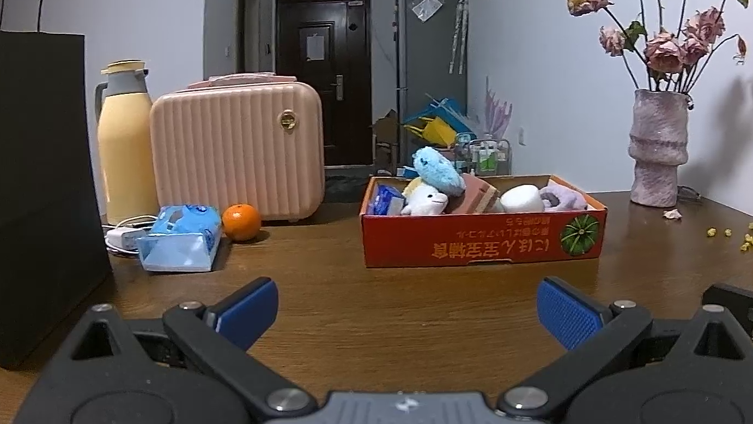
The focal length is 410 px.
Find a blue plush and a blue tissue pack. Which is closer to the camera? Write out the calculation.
Blue plush: at (436, 172), depth: about 56.9 cm
Blue tissue pack: at (182, 240), depth: about 46.7 cm
Compare the depths: 46.7 < 56.9
Closer to the camera: blue tissue pack
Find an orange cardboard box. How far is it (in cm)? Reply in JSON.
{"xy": [442, 240], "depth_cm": 50.5}
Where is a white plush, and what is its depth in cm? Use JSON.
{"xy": [424, 201], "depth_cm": 54.8}
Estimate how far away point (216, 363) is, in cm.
6.8
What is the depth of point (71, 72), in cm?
36.2
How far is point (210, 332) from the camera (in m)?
0.08
